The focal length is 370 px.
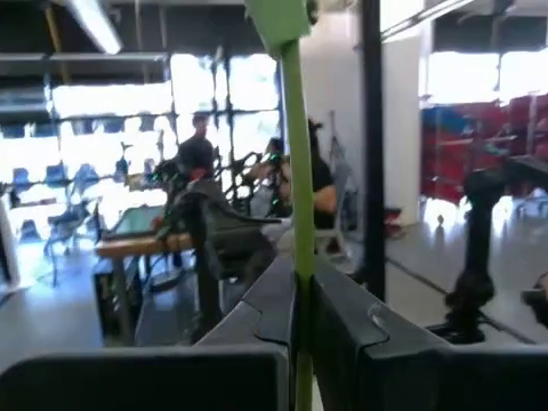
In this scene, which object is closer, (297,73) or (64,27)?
(297,73)

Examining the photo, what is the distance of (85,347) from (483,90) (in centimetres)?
539.8

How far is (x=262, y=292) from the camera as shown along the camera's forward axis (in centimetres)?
8.0

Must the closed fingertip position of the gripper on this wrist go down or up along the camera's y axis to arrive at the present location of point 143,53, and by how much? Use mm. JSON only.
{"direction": "up", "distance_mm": 1742}

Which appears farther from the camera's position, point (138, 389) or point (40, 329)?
point (40, 329)

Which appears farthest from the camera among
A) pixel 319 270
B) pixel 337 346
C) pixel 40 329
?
pixel 40 329

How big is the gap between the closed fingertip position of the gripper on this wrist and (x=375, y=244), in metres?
0.714

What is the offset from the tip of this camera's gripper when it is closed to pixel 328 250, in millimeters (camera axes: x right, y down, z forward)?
(408, 328, 2751)

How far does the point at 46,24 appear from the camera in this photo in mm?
3909

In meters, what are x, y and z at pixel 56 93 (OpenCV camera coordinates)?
(-2.418, -1.250, 4.033)

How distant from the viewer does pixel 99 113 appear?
4.137m

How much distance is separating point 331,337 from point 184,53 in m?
4.588

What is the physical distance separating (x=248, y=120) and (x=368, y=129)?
12.194 feet

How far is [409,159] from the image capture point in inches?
195.57

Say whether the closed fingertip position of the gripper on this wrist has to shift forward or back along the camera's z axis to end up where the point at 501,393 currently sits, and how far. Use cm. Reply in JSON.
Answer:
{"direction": "back", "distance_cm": 7.3}

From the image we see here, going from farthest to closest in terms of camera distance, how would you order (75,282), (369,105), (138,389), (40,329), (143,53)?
(143,53), (75,282), (40,329), (369,105), (138,389)

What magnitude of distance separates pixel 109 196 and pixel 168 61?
1688mm

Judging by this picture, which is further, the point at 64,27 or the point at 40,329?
the point at 64,27

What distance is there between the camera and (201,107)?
423.7 cm

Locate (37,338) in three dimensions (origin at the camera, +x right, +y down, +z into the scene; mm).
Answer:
(-1703, 956, 2584)

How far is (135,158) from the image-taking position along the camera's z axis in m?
4.213

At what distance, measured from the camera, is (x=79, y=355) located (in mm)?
35

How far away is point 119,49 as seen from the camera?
13.417ft

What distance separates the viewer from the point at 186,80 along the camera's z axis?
13.760 ft

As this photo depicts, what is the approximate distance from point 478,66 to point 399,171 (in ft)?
5.675

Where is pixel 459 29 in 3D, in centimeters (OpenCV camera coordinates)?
(243.0, -231.3, 487.7)

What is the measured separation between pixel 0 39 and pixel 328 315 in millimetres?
5078
